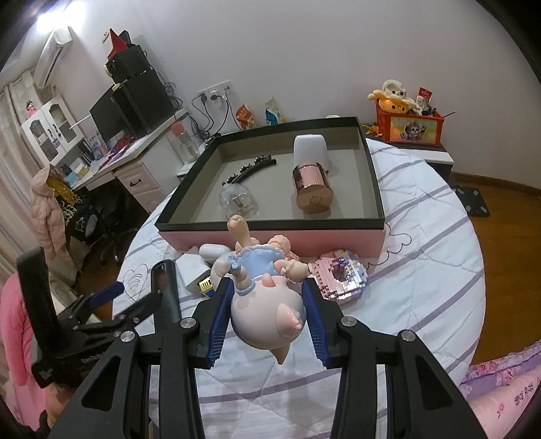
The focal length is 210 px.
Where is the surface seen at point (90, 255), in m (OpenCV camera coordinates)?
(-2.047, 0.276, 1.771)

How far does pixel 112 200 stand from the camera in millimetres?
1416

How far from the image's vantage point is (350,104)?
0.91m

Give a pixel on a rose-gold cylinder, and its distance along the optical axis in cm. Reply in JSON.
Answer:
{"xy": [313, 189], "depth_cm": 22.9}

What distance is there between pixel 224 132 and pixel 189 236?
1206mm

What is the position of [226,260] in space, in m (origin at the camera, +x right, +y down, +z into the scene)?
(-0.022, 0.016, 0.113)

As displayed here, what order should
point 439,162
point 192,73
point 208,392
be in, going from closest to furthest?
point 208,392 → point 439,162 → point 192,73

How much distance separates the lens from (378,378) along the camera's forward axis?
0.12 meters

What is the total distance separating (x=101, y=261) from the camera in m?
1.51

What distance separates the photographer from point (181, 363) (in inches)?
2.11

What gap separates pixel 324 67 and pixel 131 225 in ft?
6.47

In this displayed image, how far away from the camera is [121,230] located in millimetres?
1606

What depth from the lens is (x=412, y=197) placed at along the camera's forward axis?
22.4 centimetres

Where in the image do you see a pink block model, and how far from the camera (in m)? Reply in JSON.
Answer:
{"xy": [342, 274], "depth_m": 0.180}

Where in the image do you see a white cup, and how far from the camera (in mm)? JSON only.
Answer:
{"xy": [311, 149], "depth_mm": 291}

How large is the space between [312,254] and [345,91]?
1.06 m

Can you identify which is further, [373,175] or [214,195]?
[214,195]

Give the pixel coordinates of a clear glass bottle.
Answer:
(238, 203)

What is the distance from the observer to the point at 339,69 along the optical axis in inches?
30.18

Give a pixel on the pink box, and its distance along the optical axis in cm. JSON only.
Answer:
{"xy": [338, 241], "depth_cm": 19.2}

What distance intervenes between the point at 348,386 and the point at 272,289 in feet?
0.19

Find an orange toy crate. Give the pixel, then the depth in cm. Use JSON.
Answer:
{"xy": [409, 125], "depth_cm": 68.9}

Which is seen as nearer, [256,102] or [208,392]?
[208,392]
